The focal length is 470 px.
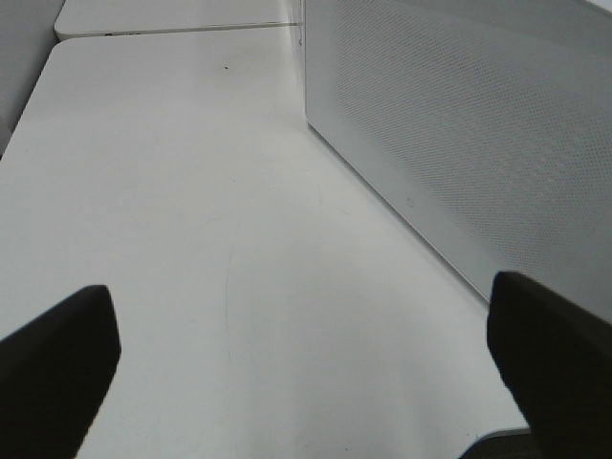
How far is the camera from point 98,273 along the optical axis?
0.425 m

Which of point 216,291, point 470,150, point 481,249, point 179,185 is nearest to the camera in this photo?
point 470,150

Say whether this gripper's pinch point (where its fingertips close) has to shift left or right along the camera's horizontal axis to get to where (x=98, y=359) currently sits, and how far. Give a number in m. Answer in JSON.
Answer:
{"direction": "left", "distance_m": 0.048}

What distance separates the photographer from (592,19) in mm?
228

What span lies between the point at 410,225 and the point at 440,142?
0.375 feet

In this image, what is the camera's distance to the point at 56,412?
95mm

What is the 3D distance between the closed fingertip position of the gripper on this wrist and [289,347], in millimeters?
267

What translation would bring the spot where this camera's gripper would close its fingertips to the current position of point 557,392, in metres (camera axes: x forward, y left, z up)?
(-0.026, -0.051, -0.005)

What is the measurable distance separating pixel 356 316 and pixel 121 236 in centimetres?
23.3

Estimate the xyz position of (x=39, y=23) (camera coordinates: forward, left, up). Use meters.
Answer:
(0.665, 0.369, 0.258)

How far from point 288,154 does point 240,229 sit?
11.3 centimetres

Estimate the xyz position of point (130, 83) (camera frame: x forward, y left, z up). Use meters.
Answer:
(0.615, 0.225, 0.162)

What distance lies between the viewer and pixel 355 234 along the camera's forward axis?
1.467 feet

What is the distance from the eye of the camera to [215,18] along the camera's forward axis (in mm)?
721

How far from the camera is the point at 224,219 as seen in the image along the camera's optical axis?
463mm

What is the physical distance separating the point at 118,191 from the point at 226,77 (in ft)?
0.723

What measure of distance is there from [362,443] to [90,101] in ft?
1.638

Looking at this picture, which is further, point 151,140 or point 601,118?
point 151,140

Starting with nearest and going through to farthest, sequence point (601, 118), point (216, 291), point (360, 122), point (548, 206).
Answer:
point (601, 118)
point (548, 206)
point (216, 291)
point (360, 122)

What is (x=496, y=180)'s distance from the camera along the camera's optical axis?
1.068 feet

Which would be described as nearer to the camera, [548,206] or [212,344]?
[548,206]

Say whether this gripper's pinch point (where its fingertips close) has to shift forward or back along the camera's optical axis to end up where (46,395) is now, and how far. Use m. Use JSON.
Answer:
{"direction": "back", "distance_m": 0.030}

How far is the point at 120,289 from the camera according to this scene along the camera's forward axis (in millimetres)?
413

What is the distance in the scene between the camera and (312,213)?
466 millimetres

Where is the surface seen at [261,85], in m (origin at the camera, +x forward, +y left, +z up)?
(0.609, 0.055, 0.159)

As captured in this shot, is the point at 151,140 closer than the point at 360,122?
No

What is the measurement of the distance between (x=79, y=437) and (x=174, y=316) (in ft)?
0.984
